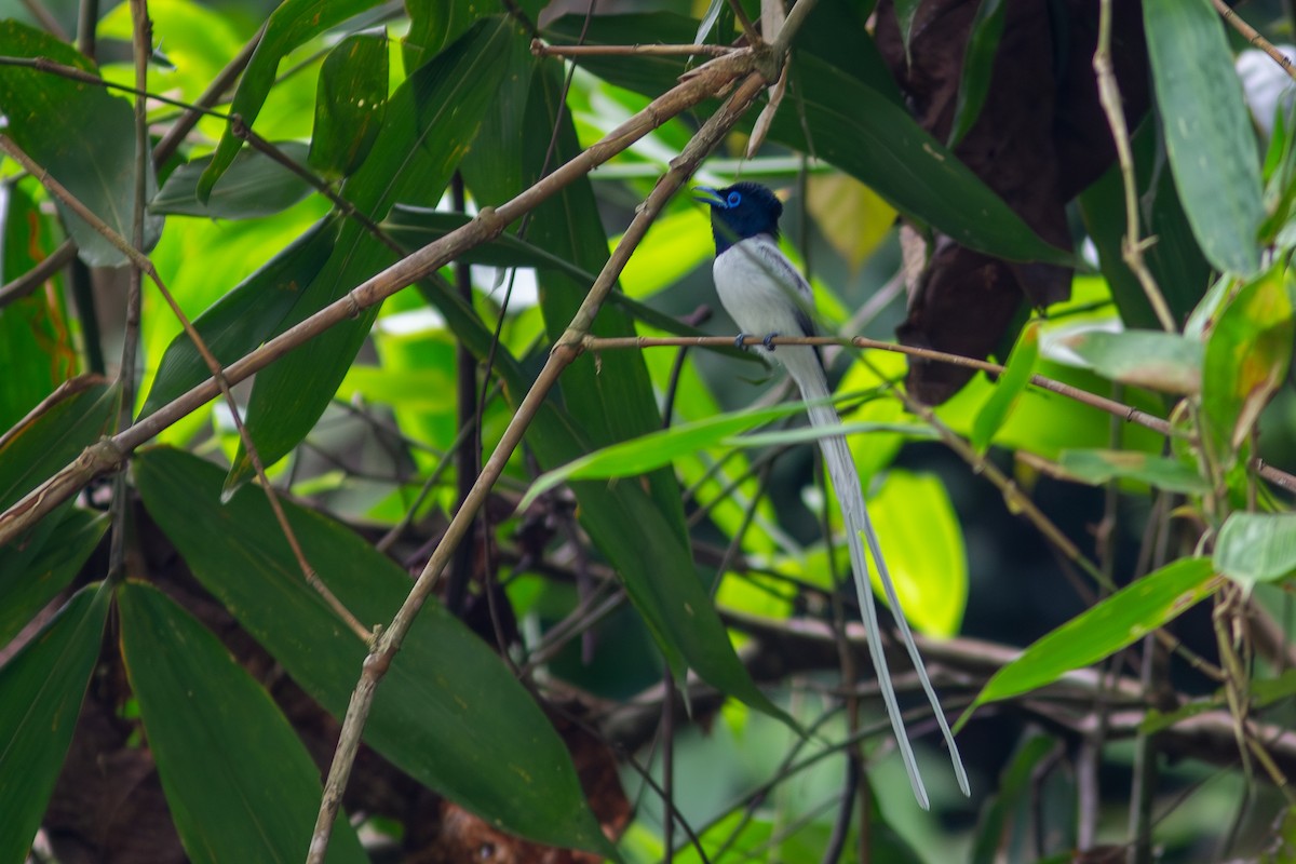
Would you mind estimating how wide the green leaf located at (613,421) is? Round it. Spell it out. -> Eight centimetres
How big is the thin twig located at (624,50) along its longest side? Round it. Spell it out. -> Eleven centimetres
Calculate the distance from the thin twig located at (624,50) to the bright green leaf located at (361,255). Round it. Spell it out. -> Twenty-two centimetres
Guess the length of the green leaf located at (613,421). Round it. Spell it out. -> Forty-two centimetres
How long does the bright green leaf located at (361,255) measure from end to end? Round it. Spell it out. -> Thirty-two centimetres
